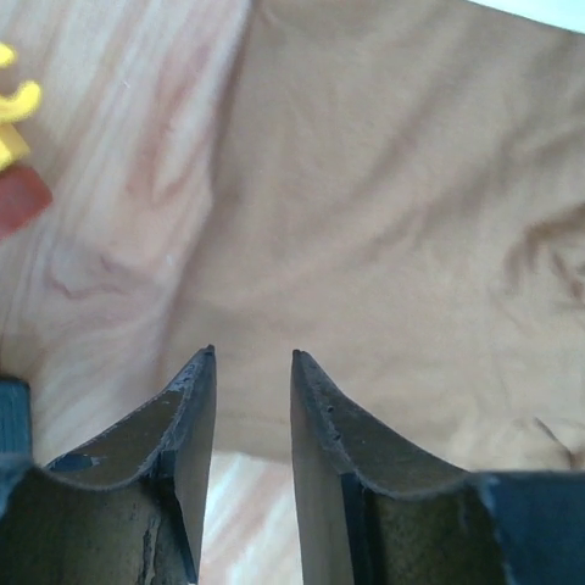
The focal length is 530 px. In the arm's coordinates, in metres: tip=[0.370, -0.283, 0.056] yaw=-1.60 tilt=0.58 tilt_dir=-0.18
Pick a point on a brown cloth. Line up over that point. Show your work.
Brown cloth: at (483, 234)
Where the gripper would land: (242, 314)
Gap right in the picture ≈ 0.085 m
Gap up in the picture ≈ 0.028 m
Picture right, in the arm's axes = (cos(yaw), sin(yaw)) = (cos(-1.60), sin(-1.60)) = (-0.029, -1.000)
Picture up, in the arm's axes = (-sin(yaw), cos(yaw)) = (1.000, -0.029)
Move = gap right · picture right + gap up · picture up = 0.085 · (-0.029, -1.000) + 0.028 · (1.000, -0.029) = (0.026, -0.086) m
Target = tip + move = (0.370, -0.283) + (0.026, -0.086) = (0.396, -0.369) m
Distance to move = √(0.026² + (-0.086)²) = 0.090 m
Lined up before the move (within 0.02 m)? 0.090 ≥ 0.02, so no
